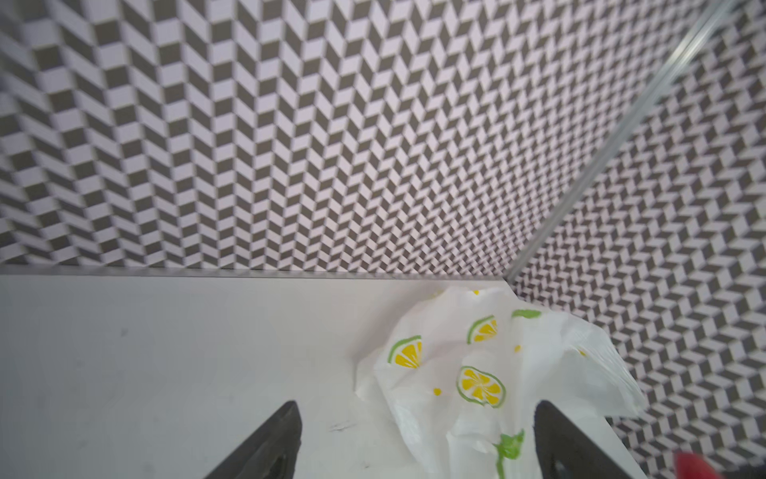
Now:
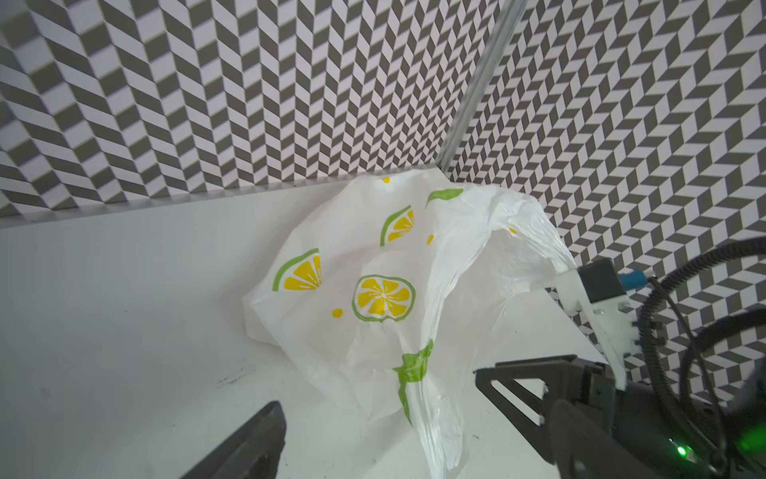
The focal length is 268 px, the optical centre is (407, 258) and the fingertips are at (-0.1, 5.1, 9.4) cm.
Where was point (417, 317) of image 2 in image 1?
[510, 408]
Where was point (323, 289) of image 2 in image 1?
[424, 370]
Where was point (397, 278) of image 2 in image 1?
[488, 374]
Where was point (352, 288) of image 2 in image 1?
[454, 373]
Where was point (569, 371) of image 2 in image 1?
out of view
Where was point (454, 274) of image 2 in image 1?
[536, 380]
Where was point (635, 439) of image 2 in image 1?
out of view
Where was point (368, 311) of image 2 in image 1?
[471, 394]
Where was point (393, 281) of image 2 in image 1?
[485, 375]
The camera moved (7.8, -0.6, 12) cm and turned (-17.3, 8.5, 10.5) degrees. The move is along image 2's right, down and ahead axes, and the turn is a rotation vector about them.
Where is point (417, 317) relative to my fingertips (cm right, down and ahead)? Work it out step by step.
Same point in image 1: (510, 408)
Lens distortion: small
Corrected for the turn = (510, 408) rotated by (17.3, -8.5, -10.5) degrees = (474, 296)
Disparity in x = 474 - 417 = 57 px
Pixels from centre = 474 - 407 = 67 px
Depth = (focal length * move right - pixels from centre * move ahead) / disparity = (268 * 7.8 - 67 * 12) / 57 = (2090.4 - 804) / 57 = 1286.4 / 57 = 22.6 cm
Right of the camera ≈ 0.8 cm
Down from the camera ≈ 4.6 cm
Offset = (right, down, depth) - fingertips = (0.8, 4.6, 22.6) - (-0.1, 5.1, 9.4) = (0.9, -0.5, 13.2) cm
Between the fingers? no
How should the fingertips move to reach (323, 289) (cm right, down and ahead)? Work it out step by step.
Same point in image 1: (424, 370)
Lens distortion: small
Corrected for the turn = (424, 370) rotated by (17.3, -8.5, -10.5) degrees = (396, 282)
Disparity in x = 396 - 323 = 73 px
Pixels from centre = 396 - 407 = -11 px
Depth = (focal length * move right - pixels from centre * move ahead) / disparity = (268 * 7.8 - (-11) * 12) / 73 = (2090.4 - (-132)) / 73 = 2222.4 / 73 = 30.4 cm
Right of the camera = (x - centre x) * depth / focal length = (323 - 407) * 30.4 / 268 = -9.5 cm
Down from the camera = (y - centre y) * depth / focal length = (289 - 258) * 30.4 / 268 = 3.5 cm
Offset = (right, down, depth) - fingertips = (-9.5, 3.5, 30.4) - (-0.1, 5.1, 9.4) = (-9.4, -1.6, 21.0) cm
Between the fingers? no
